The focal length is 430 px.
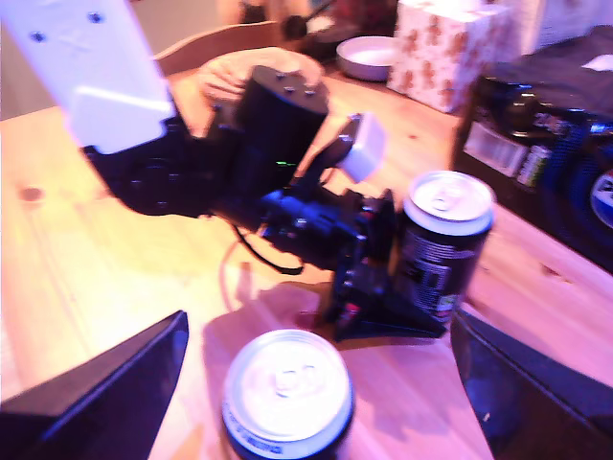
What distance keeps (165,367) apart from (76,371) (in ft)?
0.08

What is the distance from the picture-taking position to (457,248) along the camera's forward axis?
282 millimetres

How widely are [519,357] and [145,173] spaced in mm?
234

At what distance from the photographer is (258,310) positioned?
1.209ft

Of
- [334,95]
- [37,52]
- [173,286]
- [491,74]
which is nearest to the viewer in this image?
[37,52]

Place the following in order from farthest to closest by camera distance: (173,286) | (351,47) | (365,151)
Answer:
(351,47) → (173,286) → (365,151)

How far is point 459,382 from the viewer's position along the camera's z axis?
0.32 metres

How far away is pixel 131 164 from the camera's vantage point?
26.1cm

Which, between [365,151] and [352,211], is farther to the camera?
[352,211]

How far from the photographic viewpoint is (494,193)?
465 mm

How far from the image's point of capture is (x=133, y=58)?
22.5 centimetres

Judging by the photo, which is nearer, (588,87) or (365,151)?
(365,151)

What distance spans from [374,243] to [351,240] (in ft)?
0.06

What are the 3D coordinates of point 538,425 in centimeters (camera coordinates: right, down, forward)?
(4.7, 4.0, 9.0)

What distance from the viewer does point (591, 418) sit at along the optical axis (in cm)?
7.6

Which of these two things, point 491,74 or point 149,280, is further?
point 491,74

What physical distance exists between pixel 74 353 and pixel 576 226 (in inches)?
17.49

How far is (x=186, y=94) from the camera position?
0.68 m

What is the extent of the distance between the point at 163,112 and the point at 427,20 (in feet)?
1.48

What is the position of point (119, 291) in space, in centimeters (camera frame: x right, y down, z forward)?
(-17.1, 5.2, 38.3)

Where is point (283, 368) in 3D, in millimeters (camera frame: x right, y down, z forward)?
(-14, 64, 204)

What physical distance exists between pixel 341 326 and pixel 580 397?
0.715ft

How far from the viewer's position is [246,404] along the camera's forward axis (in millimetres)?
193
